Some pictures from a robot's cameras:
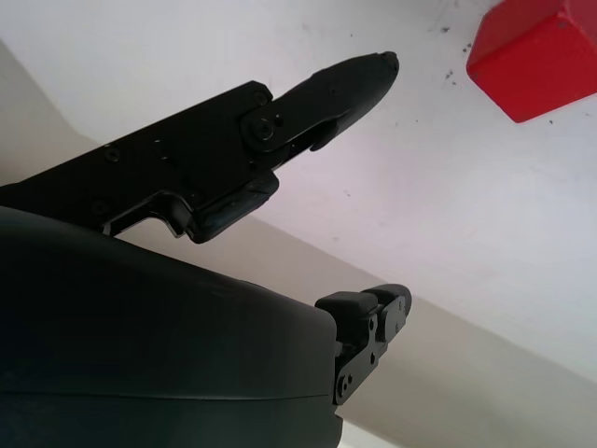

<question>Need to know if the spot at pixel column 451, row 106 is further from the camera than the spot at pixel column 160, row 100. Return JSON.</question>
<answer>{"result": false}</answer>
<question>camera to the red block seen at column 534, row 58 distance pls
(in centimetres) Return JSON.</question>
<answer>{"result_cm": 16.3}</answer>
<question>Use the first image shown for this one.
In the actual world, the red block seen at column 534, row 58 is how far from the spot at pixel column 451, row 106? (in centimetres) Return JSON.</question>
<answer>{"result_cm": 10.5}</answer>
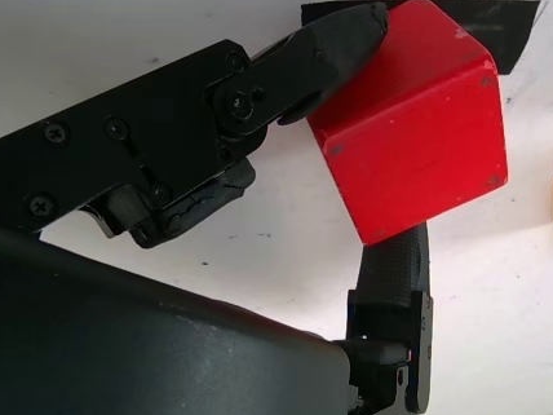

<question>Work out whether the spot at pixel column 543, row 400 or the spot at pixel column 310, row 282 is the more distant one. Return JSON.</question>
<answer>{"result": "spot at pixel column 543, row 400"}</answer>
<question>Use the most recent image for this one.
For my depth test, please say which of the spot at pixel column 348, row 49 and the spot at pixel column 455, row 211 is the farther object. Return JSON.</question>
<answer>{"result": "spot at pixel column 455, row 211"}</answer>
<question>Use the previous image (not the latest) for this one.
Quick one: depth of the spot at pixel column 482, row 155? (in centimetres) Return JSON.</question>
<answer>{"result_cm": 29.4}</answer>
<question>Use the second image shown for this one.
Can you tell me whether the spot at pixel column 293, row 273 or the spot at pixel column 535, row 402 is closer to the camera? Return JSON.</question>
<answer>{"result": "spot at pixel column 293, row 273"}</answer>
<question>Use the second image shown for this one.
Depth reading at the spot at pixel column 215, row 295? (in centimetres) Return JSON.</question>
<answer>{"result_cm": 25.4}</answer>
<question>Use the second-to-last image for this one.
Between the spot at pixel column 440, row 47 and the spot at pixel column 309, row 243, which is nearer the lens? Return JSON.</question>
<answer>{"result": "spot at pixel column 440, row 47"}</answer>
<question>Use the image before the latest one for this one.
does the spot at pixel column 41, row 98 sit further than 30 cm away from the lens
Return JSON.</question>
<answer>{"result": true}</answer>
